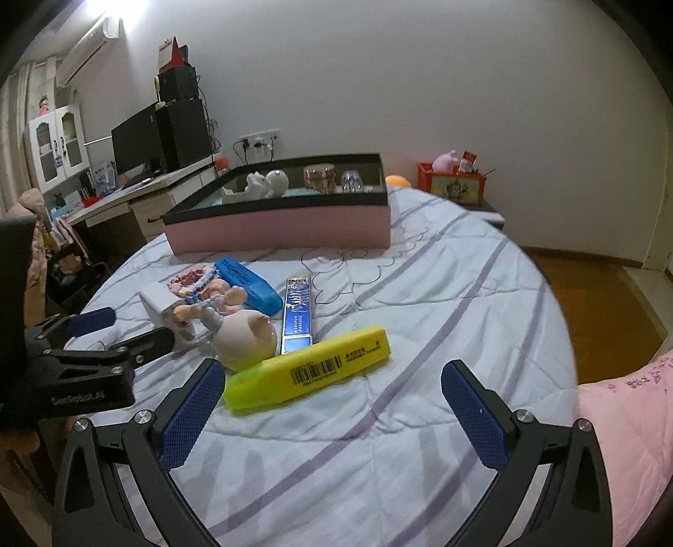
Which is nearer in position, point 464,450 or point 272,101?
point 464,450

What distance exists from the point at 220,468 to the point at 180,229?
10.72 inches

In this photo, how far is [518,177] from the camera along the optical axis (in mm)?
1126

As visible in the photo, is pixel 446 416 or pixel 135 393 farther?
pixel 135 393

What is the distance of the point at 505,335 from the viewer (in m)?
0.148

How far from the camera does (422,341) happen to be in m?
0.157

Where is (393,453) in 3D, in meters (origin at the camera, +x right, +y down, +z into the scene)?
(0.030, 0.079, 0.104)

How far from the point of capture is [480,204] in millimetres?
1096

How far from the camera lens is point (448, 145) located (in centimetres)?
111.8

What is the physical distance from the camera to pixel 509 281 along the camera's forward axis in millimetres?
191

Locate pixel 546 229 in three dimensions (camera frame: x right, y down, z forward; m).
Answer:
(1.456, -0.399, 1.274)

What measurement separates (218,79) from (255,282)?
1.493m

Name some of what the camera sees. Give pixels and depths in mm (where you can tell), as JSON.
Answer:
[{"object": "pink pillow", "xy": [631, 417]}, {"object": "yellow box", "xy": [311, 370], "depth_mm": 136}, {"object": "dark blue flat box", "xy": [298, 312], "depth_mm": 178}, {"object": "red basket", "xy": [452, 183], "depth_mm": 1059}]

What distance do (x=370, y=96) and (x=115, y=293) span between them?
1.319 meters

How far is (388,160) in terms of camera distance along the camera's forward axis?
4.031ft

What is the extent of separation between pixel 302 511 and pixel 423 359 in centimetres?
10.9

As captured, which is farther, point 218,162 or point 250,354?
point 218,162

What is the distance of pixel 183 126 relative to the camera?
3.091 ft
